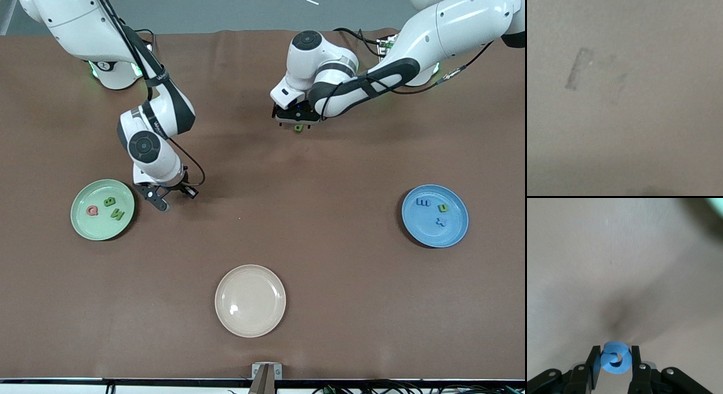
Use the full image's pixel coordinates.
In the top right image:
Report the point-to-point distance between the spot at pixel (583, 109) and the spot at pixel (600, 118). (in metres) -> 0.009
Compute the depth of the spot at pixel (583, 109) in camera coordinates. (in metres) -> 0.184
Does the spot at pixel (650, 163) lie beyond 0.07 metres of the camera? Yes or no? -> yes
Distance from the spot at pixel (619, 57) to the spot at pixel (610, 129), in metres? -> 0.033
Measure the spot at pixel (613, 30) to the spot at pixel (650, 163), straight line. (in metres) -> 0.062
